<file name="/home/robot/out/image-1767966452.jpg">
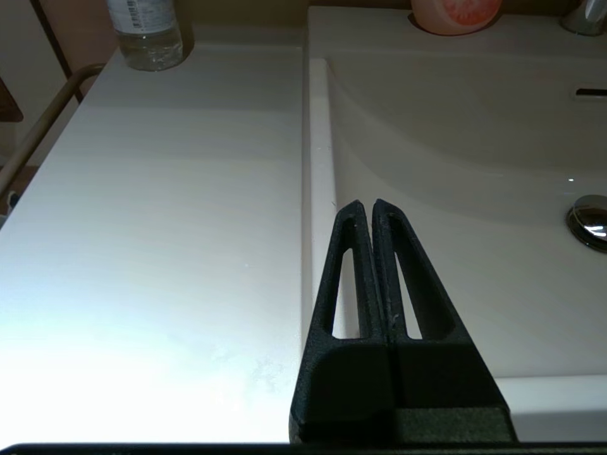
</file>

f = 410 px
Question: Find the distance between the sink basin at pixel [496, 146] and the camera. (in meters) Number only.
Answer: 0.437

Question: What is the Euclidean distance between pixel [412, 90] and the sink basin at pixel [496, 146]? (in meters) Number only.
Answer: 0.116

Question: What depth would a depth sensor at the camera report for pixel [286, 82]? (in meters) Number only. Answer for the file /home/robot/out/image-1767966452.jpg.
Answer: 0.460

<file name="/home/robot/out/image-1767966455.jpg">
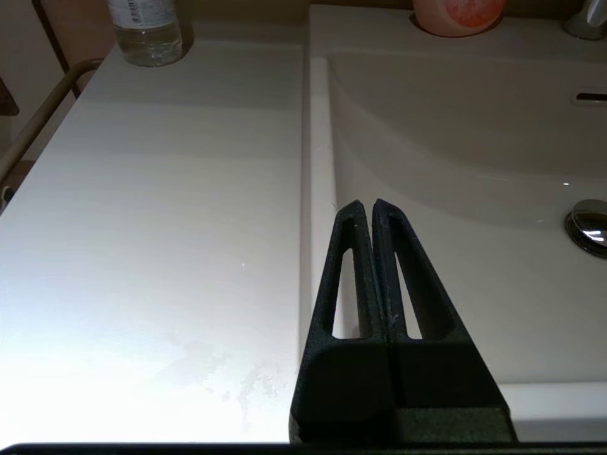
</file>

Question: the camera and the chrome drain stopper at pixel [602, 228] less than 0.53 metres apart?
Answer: yes

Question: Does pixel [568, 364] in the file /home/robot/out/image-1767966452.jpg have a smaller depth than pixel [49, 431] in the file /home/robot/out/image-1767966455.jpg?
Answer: no

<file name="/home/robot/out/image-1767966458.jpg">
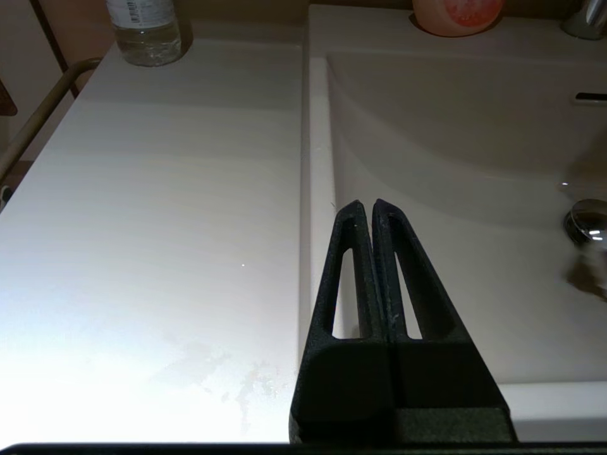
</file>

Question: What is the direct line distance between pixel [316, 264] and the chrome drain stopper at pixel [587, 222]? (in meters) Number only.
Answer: 0.332

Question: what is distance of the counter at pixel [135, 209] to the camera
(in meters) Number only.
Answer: 0.328

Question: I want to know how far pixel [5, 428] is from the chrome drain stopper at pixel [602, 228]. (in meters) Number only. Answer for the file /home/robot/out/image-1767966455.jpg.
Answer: 0.497

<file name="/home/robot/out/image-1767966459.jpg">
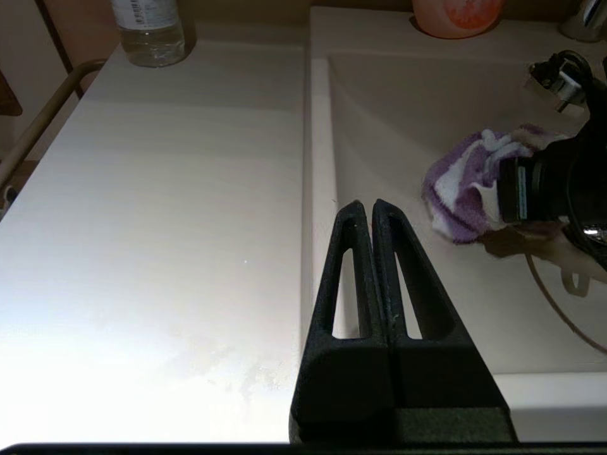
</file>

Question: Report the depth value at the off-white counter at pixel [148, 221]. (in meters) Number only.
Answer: 0.325

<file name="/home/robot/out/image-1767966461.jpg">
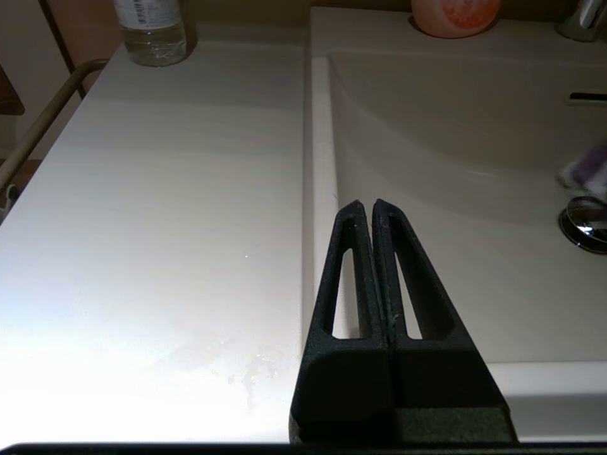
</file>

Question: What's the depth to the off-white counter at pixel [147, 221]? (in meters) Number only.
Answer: 0.327

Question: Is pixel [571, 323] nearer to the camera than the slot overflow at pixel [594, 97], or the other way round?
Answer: pixel [571, 323]

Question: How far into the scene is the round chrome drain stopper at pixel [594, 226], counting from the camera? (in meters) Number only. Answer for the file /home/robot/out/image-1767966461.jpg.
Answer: 0.393

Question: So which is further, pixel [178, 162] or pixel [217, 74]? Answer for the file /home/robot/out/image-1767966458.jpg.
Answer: pixel [217, 74]

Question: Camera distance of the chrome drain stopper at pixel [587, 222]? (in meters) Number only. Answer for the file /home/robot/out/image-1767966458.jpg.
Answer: 0.392

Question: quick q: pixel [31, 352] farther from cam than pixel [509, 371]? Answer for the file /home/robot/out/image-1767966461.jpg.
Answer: yes

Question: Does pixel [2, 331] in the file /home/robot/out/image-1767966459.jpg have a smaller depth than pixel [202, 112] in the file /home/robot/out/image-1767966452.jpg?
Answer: yes

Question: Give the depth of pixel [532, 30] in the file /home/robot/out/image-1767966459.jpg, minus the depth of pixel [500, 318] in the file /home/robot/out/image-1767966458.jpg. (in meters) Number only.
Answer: 0.113

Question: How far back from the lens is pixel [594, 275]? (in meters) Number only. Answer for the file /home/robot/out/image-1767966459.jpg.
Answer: 0.368

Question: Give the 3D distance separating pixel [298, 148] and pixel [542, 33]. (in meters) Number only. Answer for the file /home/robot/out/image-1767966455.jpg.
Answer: 0.306

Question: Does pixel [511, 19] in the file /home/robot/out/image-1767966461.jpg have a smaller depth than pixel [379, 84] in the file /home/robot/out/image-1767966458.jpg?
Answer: no

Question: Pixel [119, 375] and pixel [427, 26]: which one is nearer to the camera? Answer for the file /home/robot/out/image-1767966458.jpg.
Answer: pixel [119, 375]

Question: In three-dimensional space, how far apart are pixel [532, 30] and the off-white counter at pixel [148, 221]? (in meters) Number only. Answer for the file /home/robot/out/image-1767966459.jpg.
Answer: 0.453

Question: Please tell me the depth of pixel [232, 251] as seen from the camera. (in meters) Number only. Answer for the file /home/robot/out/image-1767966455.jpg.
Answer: 0.303

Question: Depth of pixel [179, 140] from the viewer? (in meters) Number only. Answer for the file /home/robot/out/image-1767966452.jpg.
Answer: 0.391

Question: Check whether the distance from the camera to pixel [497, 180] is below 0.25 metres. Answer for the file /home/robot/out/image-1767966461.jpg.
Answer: no

